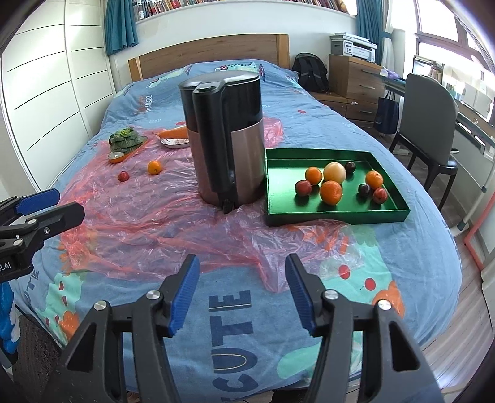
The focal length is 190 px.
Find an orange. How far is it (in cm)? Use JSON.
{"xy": [330, 191], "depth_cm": 32.2}
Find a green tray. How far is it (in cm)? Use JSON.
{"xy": [287, 165], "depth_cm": 44.8}
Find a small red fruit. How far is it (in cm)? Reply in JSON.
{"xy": [122, 177], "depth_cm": 46.3}
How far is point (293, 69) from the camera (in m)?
1.411
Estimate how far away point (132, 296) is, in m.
0.241
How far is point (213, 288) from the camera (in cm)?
25.3
